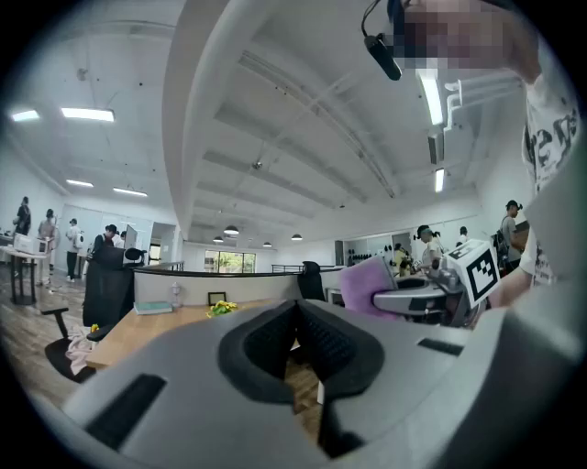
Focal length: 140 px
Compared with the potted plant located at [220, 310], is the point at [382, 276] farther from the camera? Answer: No.
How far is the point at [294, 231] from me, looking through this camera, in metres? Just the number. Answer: 6.85
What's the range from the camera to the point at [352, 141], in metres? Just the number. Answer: 2.34
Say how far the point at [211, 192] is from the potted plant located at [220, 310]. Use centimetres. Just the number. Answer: 476
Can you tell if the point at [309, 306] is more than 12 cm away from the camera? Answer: No.
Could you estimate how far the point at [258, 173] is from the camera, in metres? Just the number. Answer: 3.75
